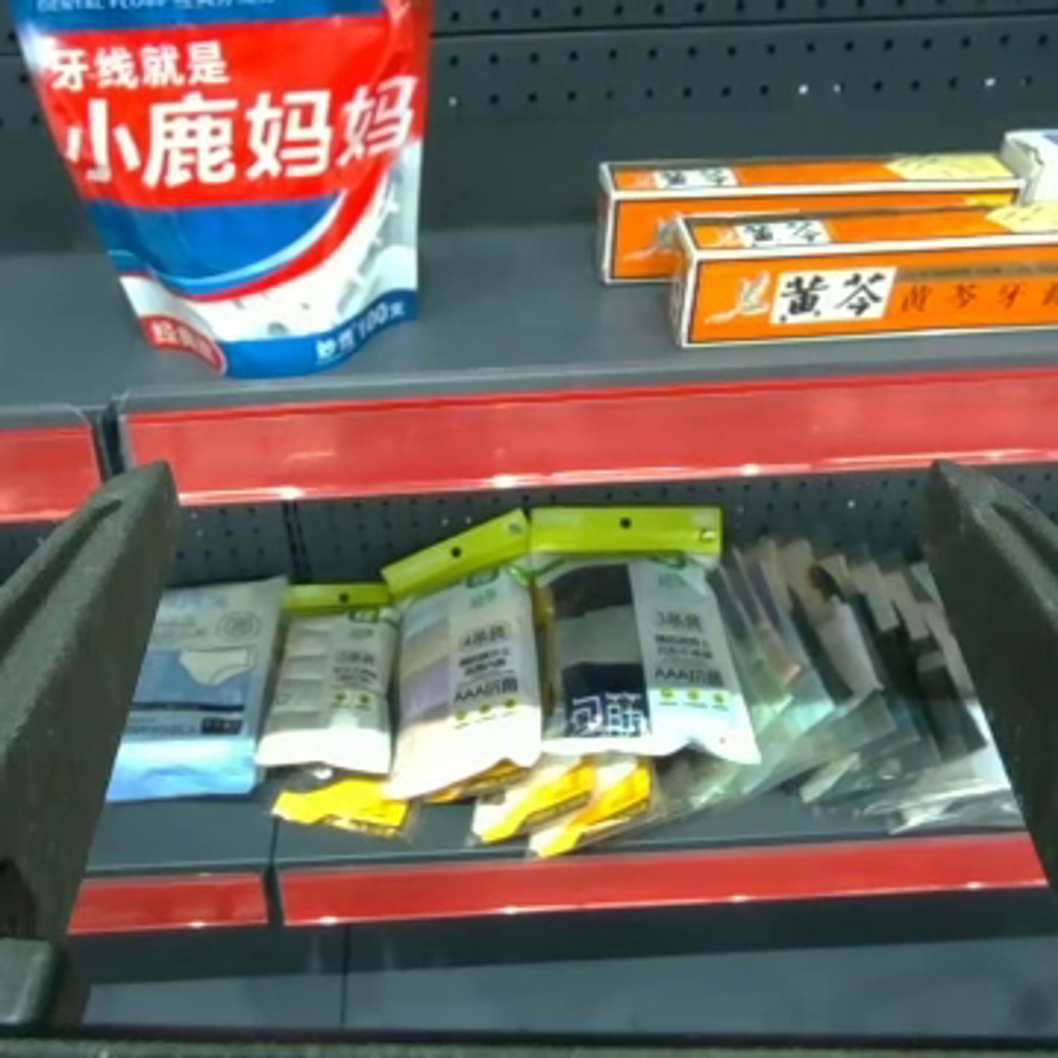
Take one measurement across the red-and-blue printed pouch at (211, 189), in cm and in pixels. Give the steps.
True size ≈ 13.0 cm
Edge pixels: (77, 189), (418, 189)
Apparent size = 418 - 77 = 341 px
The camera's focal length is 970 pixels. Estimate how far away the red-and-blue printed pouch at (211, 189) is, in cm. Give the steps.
Depth = focal length · true size / apparent size = 970 · 13.0 / 341 = 37.0 cm
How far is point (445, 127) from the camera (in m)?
0.601
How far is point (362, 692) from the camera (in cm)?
77.3
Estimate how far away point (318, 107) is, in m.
0.347
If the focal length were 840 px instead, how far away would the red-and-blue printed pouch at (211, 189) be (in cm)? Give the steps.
Depth = focal length · true size / apparent size = 840 · 13.0 / 341 = 32.0 cm
